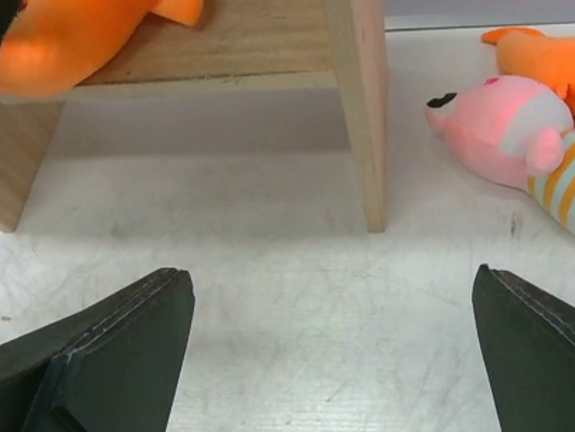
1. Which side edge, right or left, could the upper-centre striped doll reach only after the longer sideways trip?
left
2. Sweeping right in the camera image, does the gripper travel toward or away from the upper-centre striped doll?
toward
